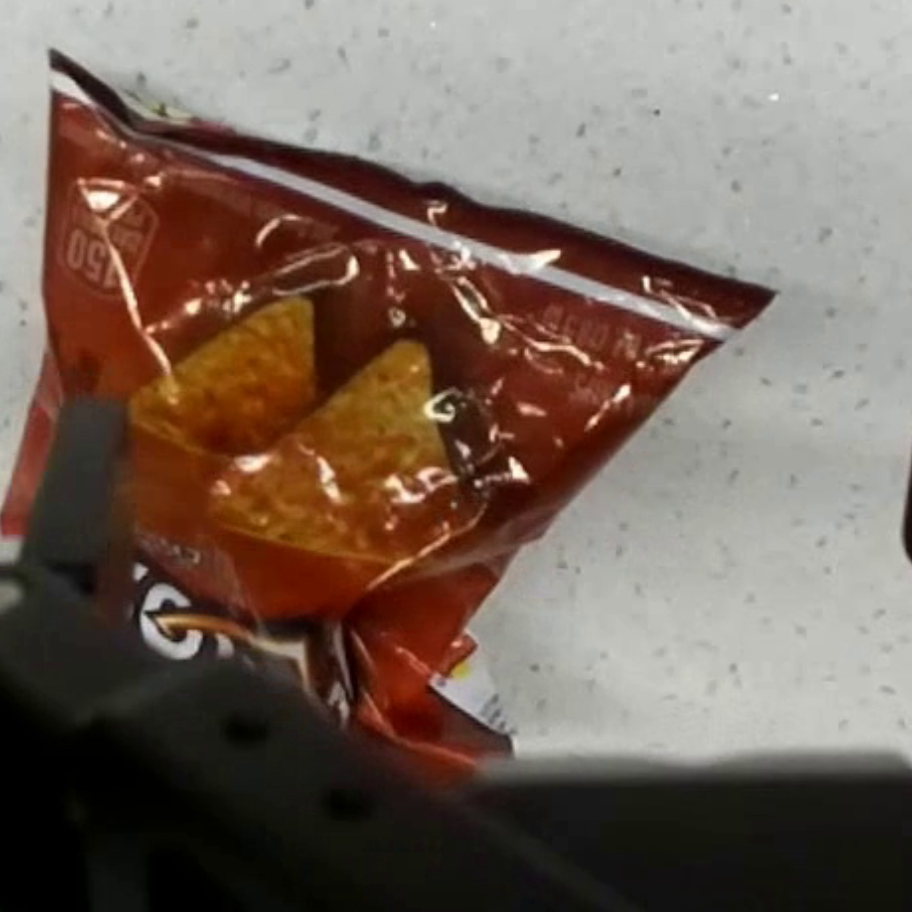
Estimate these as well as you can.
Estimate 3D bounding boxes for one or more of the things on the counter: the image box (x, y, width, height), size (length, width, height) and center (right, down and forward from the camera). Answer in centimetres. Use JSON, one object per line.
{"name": "red chip bag", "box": [2, 54, 769, 715], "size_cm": [12.4, 10.9, 6.3], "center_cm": [-2.8, -0.6, 27.8]}

